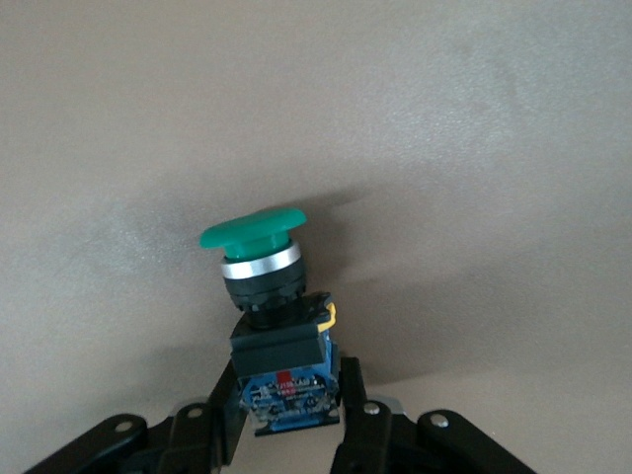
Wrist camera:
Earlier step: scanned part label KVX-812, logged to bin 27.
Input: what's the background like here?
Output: Plain beige-grey surface
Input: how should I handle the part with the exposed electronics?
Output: Grip it by the black housing with light force, and avoid squeezing the circuit board or snagging the yellow piece on its side.
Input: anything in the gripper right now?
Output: Yes, a green mushroom-head push button with a blue circuit board is between the black fingers.
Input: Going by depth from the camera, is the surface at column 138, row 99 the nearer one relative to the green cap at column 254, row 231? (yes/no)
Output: no
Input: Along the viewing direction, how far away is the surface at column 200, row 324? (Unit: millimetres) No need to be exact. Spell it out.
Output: one hundred seventy millimetres
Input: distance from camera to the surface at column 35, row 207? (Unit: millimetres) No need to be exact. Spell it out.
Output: one hundred sixty-nine millimetres
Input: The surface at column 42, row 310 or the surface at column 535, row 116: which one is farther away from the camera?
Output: the surface at column 42, row 310
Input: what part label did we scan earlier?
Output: The scanned part label was KVX-812.
